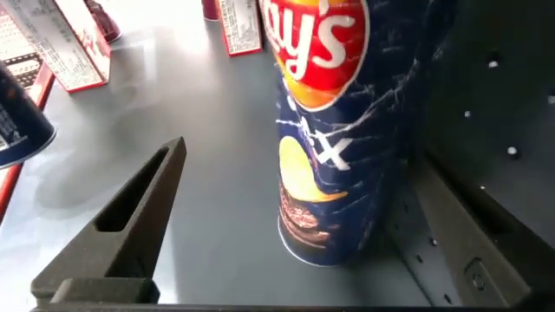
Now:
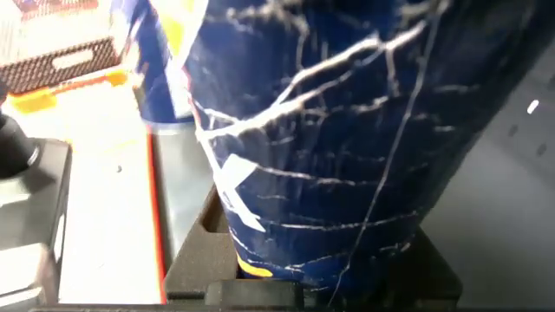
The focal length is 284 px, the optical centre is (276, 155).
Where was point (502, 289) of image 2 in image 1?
out of view
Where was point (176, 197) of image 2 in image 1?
[14, 231]
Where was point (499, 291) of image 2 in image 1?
out of view
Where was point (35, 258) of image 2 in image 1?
out of view
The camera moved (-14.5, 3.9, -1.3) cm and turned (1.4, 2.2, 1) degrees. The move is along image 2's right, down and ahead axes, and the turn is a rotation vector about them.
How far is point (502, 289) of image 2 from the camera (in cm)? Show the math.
Match in image 1: out of view, so can't triangulate
Depth by eye ≈ 18.7 cm
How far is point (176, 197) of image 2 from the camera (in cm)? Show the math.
Match in image 1: (14, 231)
Lens distortion: small
Corrected for the turn = (14, 231) rotated by (-1.4, -2.2, -1) degrees = (-7, 246)
Parallax in x = -7 - 176 = -183 px
Pixels from centre = -7 - 276 = -283 px
Depth = (focal length * move right - pixels from centre * move ahead) / parallax = (284 * (-14.5) - (-283) * (-1.3)) / (-183) = (-4118 - 367.9) / (-183) = -4485.9 / (-183) = 24.5 cm
